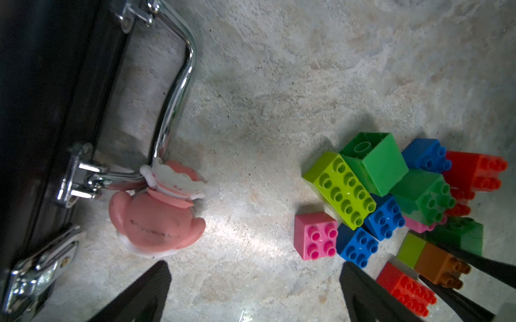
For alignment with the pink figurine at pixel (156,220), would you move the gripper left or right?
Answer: left
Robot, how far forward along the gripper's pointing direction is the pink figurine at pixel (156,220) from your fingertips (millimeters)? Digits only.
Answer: 18
